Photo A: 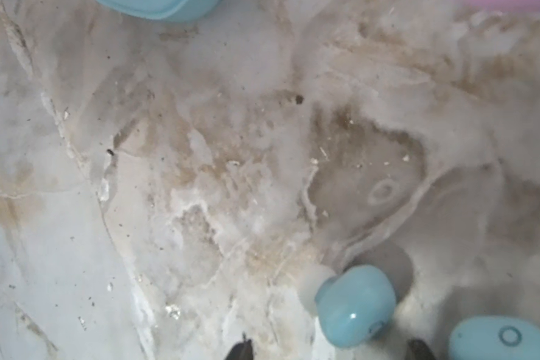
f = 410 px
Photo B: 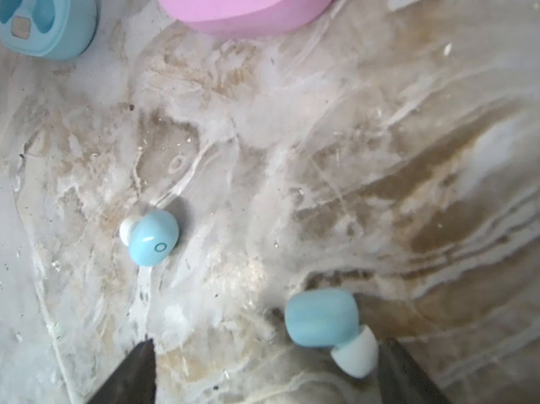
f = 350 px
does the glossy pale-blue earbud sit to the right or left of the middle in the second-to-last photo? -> right
